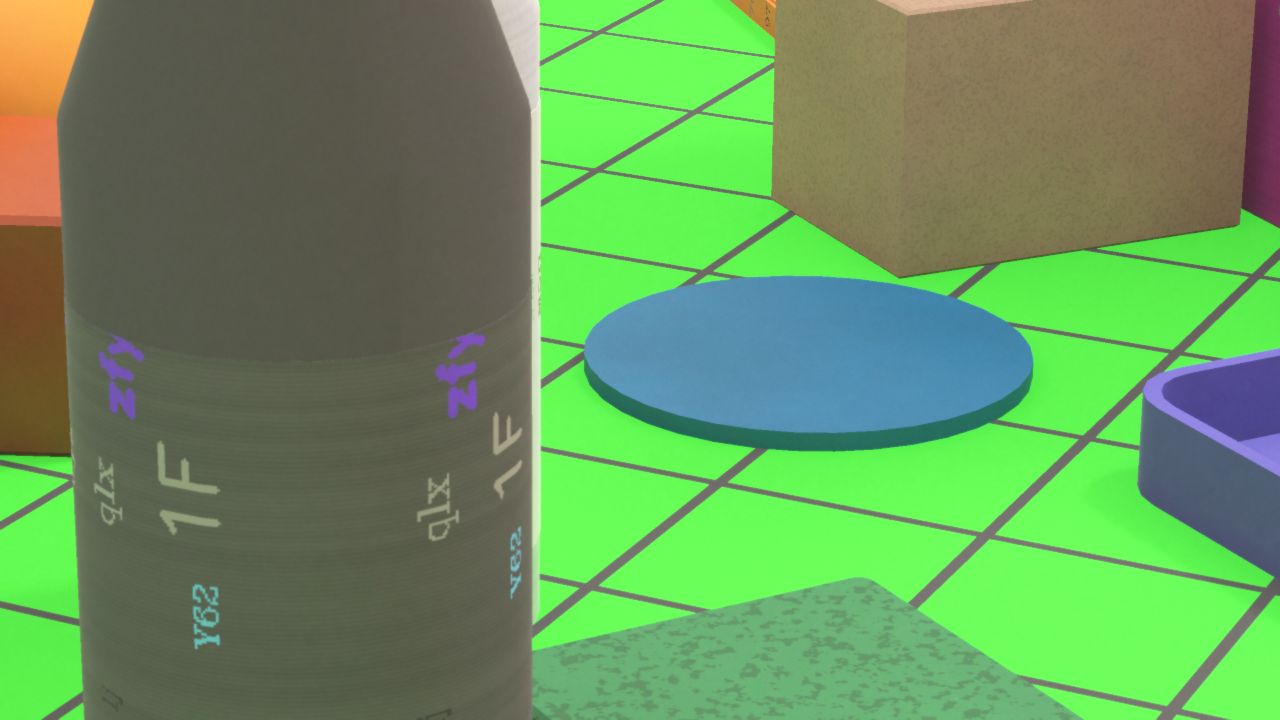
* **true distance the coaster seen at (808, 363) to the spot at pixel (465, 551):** 30.3 centimetres.
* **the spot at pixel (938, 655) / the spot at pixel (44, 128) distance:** 27.6 centimetres.
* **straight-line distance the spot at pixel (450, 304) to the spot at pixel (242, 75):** 3.9 centimetres.
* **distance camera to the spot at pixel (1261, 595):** 67.8 centimetres.
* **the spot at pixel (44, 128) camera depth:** 77.0 centimetres.
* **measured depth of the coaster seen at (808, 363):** 77.5 centimetres.
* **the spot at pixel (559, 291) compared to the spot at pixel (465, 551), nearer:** The spot at pixel (465, 551).
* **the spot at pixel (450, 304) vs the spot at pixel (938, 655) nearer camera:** The spot at pixel (450, 304).
